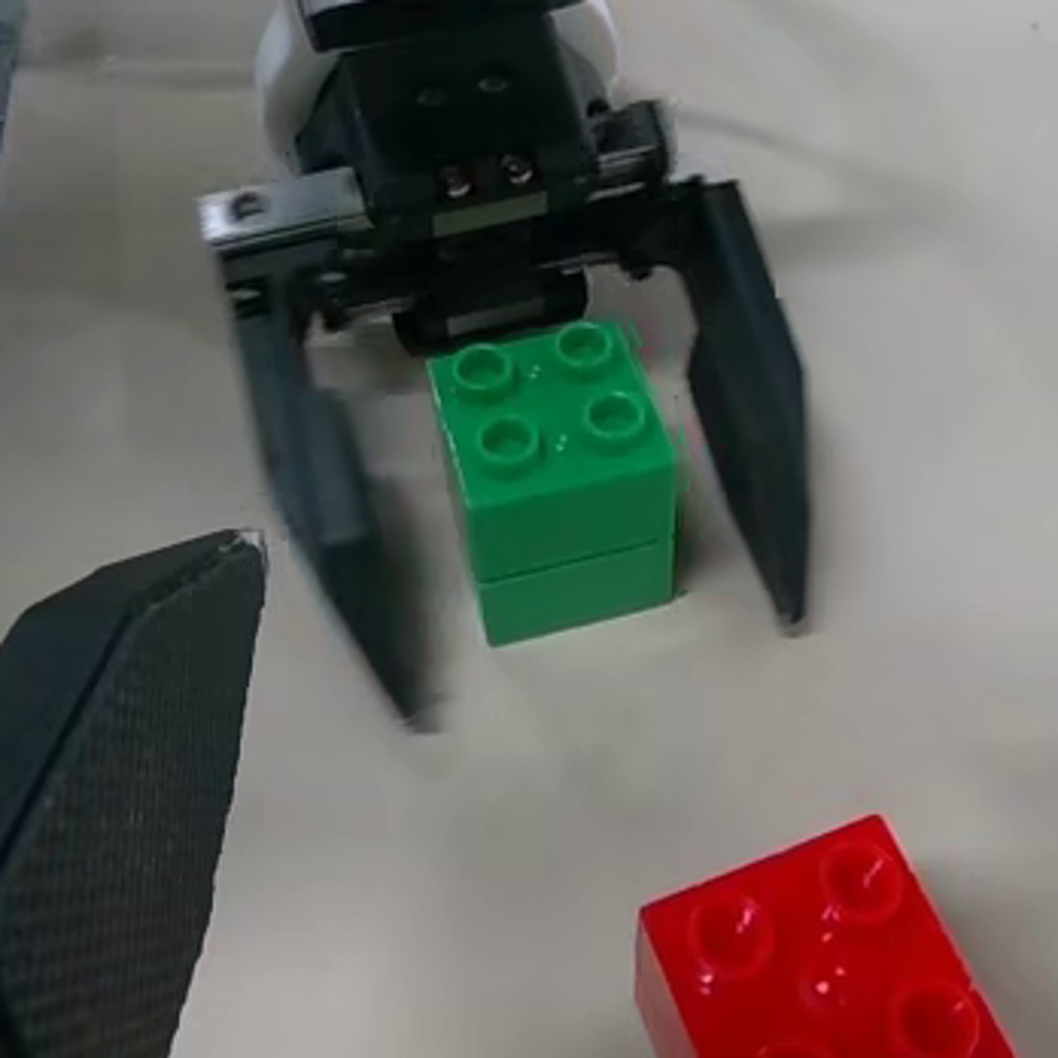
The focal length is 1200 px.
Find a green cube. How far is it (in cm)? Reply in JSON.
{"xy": [557, 442], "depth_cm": 17.0}
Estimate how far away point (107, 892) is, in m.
0.068
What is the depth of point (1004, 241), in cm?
24.4
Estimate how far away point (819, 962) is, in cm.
12.7
